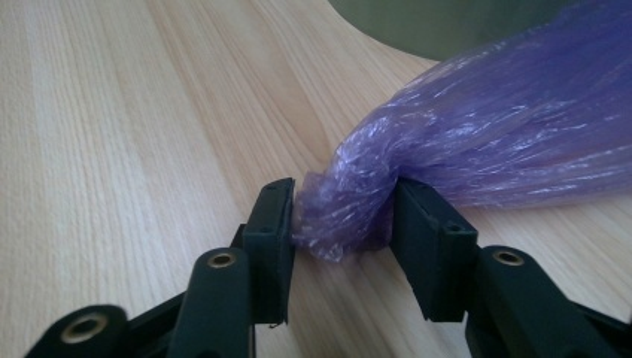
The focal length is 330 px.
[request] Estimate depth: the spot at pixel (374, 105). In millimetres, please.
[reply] 141 mm
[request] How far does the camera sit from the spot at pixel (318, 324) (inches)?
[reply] 3.8 in
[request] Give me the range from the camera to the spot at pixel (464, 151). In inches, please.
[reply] 3.6 in
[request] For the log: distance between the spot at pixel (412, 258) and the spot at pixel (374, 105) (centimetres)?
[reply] 8.1 cm
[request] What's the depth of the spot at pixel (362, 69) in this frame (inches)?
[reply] 6.0 in
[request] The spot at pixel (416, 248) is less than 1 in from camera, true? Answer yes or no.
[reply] No
